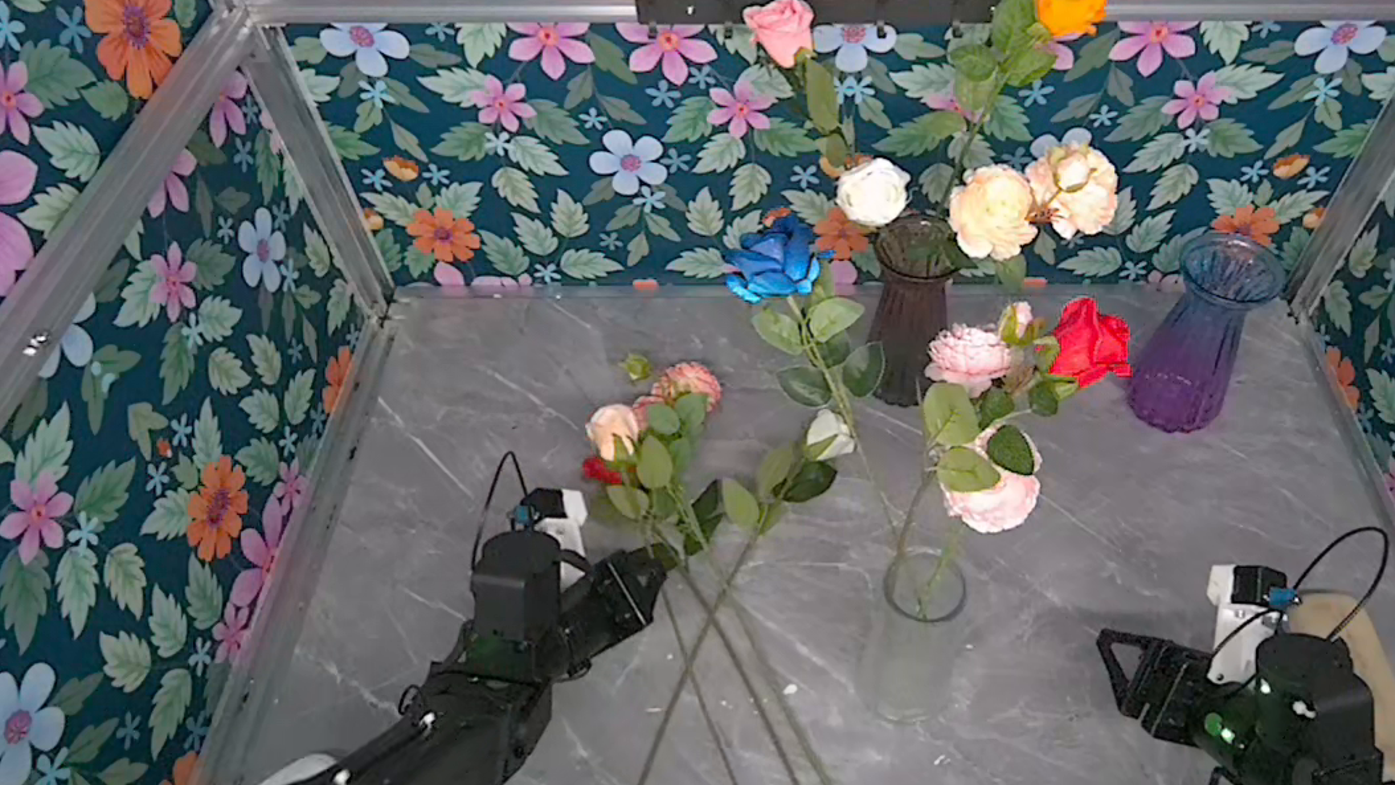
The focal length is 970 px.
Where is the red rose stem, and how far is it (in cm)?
(1091, 344), 59.5 cm
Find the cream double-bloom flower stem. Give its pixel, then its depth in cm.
(997, 209), 77.6 cm
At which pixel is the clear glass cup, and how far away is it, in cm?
(923, 600), 79.2 cm
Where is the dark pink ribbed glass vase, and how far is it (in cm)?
(911, 256), 93.0 cm
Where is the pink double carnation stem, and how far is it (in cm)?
(986, 469), 64.0 cm
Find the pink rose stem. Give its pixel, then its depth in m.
(781, 27), 0.845 m
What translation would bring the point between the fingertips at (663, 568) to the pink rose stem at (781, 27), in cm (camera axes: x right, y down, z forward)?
11.0, -48.2, -5.1
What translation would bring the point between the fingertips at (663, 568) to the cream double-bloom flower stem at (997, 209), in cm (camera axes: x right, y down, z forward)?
28.3, -31.0, -12.0
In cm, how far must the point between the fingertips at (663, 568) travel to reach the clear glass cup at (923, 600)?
24.9
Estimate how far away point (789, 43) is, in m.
0.848
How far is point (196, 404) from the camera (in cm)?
92.2
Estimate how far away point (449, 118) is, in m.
1.067
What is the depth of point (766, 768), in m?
0.858
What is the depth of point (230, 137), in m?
0.970
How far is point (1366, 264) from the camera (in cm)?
114.0
